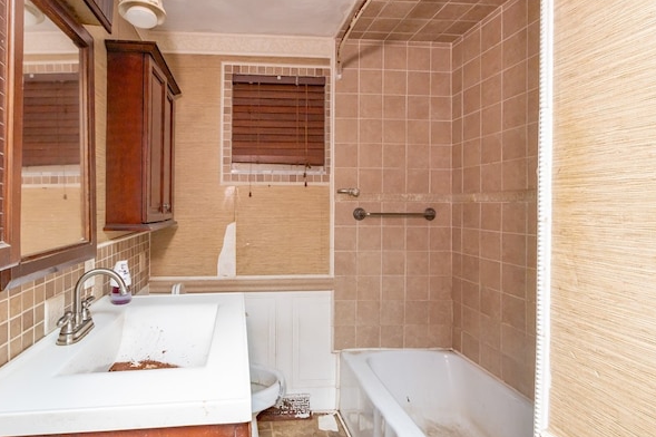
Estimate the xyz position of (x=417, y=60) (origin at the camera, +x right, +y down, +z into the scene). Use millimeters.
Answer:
(596, -1055, 2794)

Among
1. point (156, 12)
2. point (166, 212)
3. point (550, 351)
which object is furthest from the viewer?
point (166, 212)

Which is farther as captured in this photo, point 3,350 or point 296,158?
point 296,158

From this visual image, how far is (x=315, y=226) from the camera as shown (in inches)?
109

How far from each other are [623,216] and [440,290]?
2171 mm

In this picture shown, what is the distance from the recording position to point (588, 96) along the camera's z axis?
2.66ft

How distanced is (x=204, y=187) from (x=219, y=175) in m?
0.12

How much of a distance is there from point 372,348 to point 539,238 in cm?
203

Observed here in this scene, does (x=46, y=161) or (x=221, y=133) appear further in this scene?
(x=221, y=133)

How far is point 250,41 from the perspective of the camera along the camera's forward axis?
2677 millimetres

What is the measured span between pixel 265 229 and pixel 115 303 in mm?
1184

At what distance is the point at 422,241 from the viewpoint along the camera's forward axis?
281 cm

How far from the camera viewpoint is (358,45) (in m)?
2.74

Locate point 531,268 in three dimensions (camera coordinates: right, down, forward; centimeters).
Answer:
(99, 24, 203)

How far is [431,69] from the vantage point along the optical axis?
281cm

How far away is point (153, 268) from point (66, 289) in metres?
1.24

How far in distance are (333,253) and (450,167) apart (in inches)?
38.8

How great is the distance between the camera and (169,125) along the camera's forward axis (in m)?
2.29

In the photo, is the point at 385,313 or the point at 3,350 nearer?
the point at 3,350

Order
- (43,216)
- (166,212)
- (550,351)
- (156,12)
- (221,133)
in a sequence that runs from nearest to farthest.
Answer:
(550,351), (43,216), (156,12), (166,212), (221,133)

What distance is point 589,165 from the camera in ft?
2.65

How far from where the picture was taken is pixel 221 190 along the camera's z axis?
8.77 feet

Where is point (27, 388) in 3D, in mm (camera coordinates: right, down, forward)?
(-664, 375, 924)
